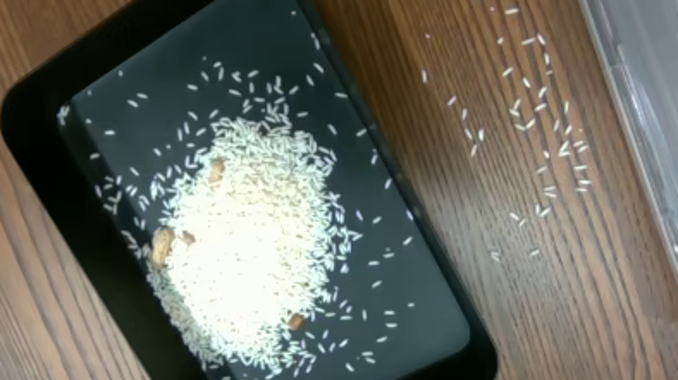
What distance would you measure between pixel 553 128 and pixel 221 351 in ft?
0.784

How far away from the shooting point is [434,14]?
311 millimetres

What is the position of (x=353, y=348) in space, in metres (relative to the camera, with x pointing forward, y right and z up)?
(0.341, 0.009, -0.098)

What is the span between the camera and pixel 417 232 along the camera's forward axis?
32.7 cm

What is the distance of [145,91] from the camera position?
33.3 cm

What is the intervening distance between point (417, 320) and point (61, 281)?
0.235 m

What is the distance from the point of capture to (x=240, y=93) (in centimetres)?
32.7

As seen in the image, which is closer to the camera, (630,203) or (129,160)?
(630,203)

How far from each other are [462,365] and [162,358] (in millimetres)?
186

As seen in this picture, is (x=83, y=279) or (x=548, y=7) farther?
(x=83, y=279)

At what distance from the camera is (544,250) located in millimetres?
321

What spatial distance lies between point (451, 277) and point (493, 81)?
0.367 feet

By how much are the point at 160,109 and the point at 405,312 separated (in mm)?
190

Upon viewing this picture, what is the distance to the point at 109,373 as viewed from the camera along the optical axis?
1.199 ft

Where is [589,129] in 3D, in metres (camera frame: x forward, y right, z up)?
(0.310, 0.133, 0.031)

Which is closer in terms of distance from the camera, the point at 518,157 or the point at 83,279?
the point at 518,157

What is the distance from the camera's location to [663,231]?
12.26 inches

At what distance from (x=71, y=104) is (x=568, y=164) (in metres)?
0.293

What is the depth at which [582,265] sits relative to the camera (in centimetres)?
32.0

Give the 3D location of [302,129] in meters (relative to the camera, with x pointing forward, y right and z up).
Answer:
(0.325, -0.022, 0.034)

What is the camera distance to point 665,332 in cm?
32.0
